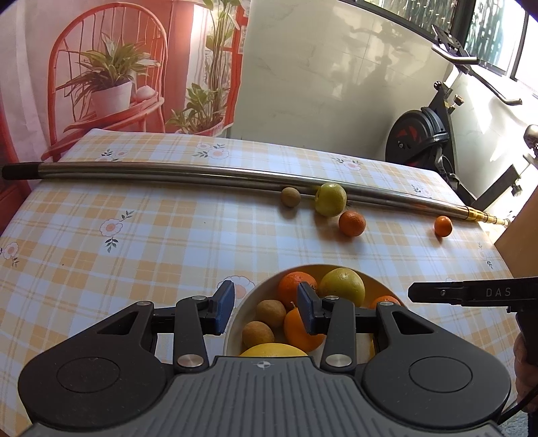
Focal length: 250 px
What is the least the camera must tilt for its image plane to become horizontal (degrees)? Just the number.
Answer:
48
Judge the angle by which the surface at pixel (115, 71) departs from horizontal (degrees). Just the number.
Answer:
86
